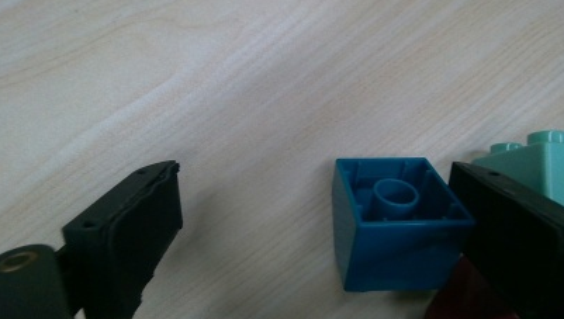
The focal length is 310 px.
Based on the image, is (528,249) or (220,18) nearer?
(528,249)

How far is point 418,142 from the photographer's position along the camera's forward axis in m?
0.114

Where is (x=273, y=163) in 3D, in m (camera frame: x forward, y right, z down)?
(0.112, -0.003, 0.002)

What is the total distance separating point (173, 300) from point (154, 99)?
7.3 centimetres

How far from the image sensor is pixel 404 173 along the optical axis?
92 mm

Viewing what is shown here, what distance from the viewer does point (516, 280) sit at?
64 mm

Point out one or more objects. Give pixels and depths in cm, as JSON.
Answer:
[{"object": "dark red brick", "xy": [463, 301], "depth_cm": 8.8}, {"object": "dark blue brick", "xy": [394, 229], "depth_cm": 7.2}, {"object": "mint-green brick", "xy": [542, 166], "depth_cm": 8.2}]

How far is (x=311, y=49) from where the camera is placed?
4.71 inches

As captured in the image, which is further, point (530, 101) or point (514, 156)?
point (530, 101)

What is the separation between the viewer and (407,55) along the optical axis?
120 millimetres

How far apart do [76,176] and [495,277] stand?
5.19 inches

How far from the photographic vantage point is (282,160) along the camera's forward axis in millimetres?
112

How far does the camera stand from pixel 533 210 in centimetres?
6.1

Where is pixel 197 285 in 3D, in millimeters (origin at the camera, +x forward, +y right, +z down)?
(105, -29, 43)

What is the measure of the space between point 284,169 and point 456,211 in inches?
2.22

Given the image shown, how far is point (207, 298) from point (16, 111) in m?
0.099

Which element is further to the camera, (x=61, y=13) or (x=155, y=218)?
(x=61, y=13)

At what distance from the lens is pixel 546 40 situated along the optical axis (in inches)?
4.83
